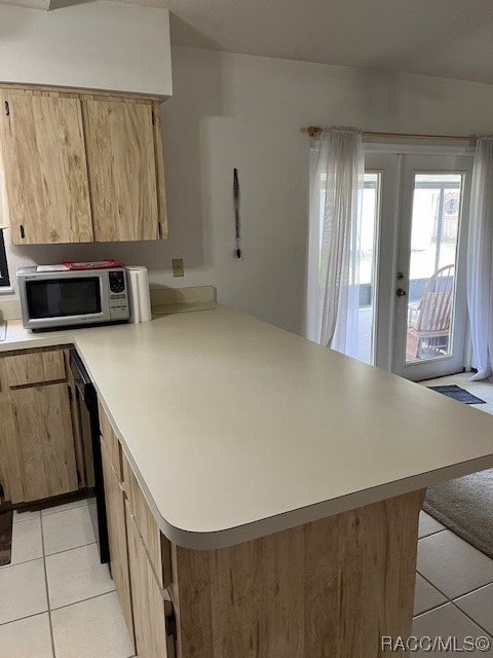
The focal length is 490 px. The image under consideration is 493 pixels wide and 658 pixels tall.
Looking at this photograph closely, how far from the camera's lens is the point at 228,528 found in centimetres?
86

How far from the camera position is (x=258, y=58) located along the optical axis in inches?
118

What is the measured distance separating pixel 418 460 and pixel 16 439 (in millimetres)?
1983

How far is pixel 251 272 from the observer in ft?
10.7

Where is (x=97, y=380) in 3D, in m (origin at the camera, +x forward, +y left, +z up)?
(1.65, 0.51, -0.18)

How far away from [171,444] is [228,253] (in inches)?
84.4

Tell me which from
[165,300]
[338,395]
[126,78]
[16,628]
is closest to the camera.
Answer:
[338,395]

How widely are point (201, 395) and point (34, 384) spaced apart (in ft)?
4.05

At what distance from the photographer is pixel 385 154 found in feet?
11.9

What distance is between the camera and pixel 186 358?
1884 mm

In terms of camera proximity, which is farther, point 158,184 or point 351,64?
point 351,64

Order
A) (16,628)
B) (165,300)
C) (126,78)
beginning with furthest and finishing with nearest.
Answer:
(165,300) > (126,78) > (16,628)

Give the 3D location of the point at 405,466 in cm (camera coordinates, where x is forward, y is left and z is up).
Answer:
(105, -34, -30)

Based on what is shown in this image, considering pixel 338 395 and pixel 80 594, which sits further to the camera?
pixel 80 594

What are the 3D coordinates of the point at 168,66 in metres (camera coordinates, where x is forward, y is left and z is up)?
(2.45, 0.39, 1.32)

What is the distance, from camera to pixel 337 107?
329 cm

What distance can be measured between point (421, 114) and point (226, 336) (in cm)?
252

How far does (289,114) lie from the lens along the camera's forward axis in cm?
316

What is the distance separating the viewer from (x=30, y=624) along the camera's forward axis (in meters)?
1.83

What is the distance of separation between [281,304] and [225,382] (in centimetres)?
185

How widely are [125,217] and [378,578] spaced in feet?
6.74

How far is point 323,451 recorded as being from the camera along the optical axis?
1.12 meters

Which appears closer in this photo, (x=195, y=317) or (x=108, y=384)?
(x=108, y=384)
